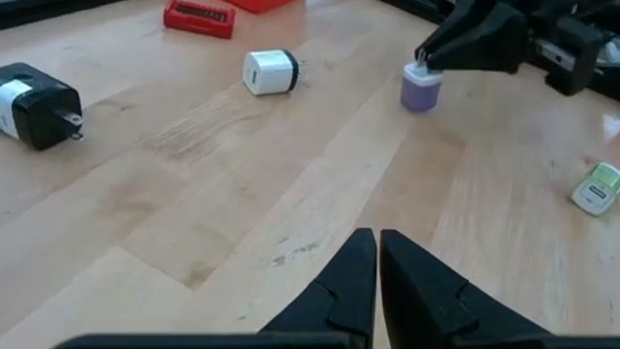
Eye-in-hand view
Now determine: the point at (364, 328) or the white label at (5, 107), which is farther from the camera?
The white label at (5, 107).

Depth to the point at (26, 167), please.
23.2 cm.

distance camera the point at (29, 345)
16.7 cm.

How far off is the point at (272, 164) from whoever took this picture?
27.9 cm.

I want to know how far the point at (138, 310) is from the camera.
18.6 cm.

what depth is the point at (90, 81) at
30.1 cm.

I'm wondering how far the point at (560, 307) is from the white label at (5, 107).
32.6 cm.

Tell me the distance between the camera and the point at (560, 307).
23.9 cm.

